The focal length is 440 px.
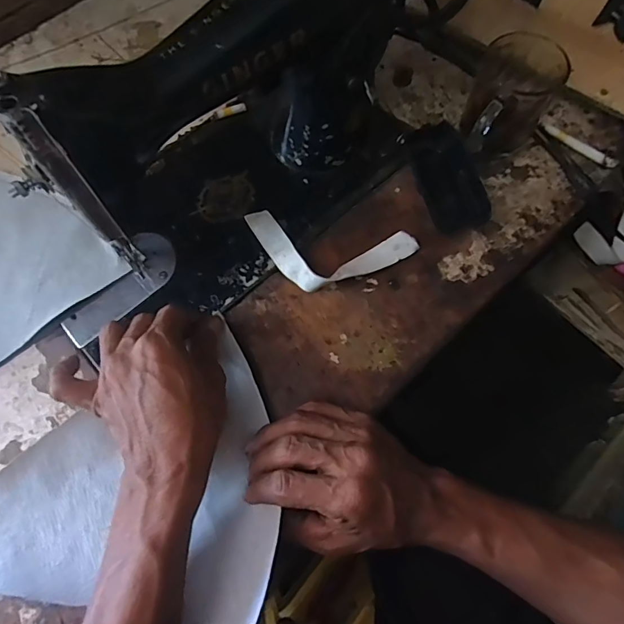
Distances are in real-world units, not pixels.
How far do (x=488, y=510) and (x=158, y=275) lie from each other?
330 mm

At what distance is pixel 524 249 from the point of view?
1.340 feet

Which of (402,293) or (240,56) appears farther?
(402,293)

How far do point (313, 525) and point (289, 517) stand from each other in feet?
0.058

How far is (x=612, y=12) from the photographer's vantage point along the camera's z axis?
0.375m

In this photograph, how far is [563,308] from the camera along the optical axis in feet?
1.746

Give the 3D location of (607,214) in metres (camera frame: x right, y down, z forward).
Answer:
(0.333, -0.111, 0.503)

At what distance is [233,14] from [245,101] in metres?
0.195

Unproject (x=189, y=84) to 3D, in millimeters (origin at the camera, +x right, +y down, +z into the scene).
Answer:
(-79, -146, 279)

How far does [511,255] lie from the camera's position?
406 millimetres

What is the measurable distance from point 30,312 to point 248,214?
21.2cm

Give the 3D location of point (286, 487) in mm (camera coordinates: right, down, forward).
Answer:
(-17, 112, 288)

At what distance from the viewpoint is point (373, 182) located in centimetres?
43.4

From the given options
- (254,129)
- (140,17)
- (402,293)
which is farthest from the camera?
(140,17)

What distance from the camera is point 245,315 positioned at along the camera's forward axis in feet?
1.282

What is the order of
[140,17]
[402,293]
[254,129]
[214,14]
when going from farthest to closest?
[140,17] → [254,129] → [402,293] → [214,14]

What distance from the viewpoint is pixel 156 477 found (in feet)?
0.922

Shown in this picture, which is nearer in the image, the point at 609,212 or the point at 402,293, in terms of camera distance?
the point at 402,293

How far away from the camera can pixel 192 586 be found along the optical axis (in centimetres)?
29.5

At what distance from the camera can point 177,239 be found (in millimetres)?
415

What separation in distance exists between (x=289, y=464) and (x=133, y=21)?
1.742 feet

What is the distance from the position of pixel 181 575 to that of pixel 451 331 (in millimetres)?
269
